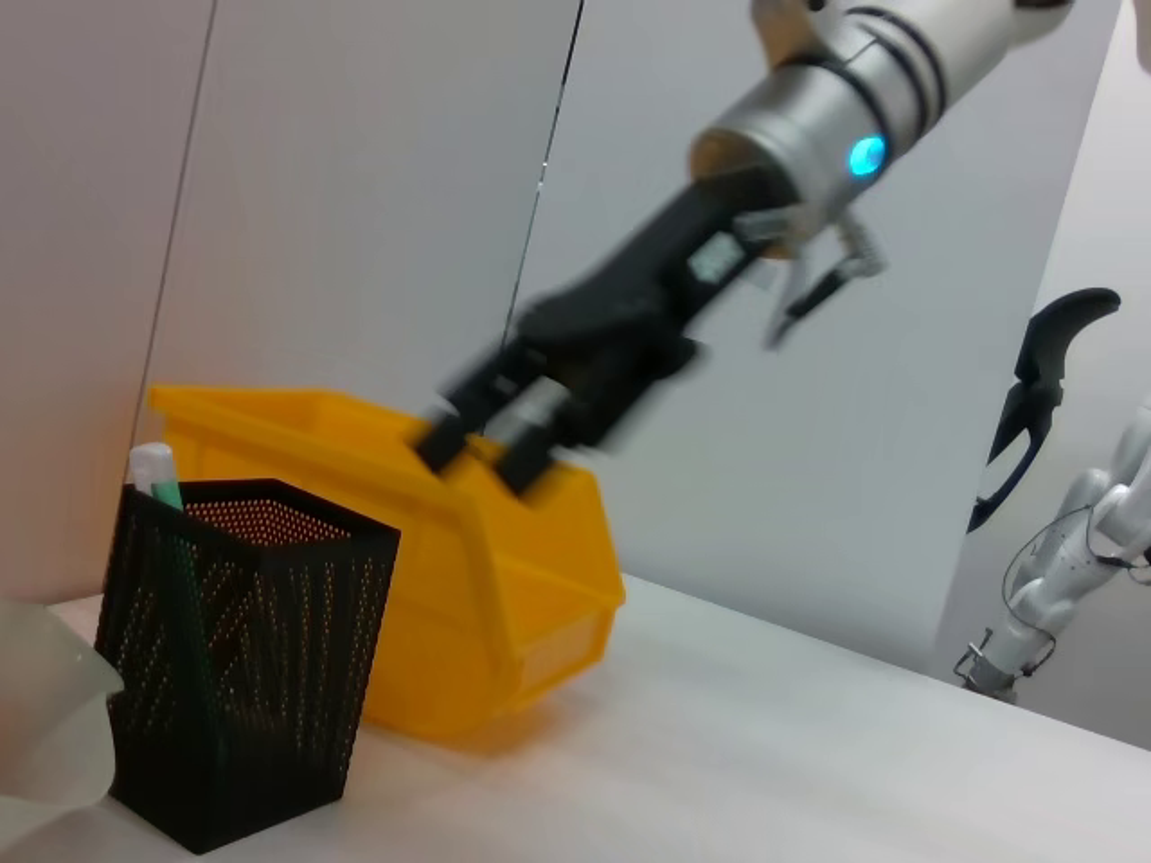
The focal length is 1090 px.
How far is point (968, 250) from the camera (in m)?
0.831
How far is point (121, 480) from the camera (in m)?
0.578
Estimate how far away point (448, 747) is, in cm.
49.7
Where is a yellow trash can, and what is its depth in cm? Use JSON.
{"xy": [493, 621], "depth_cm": 46.8}
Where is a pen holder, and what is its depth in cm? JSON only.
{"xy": [245, 597], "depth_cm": 35.9}
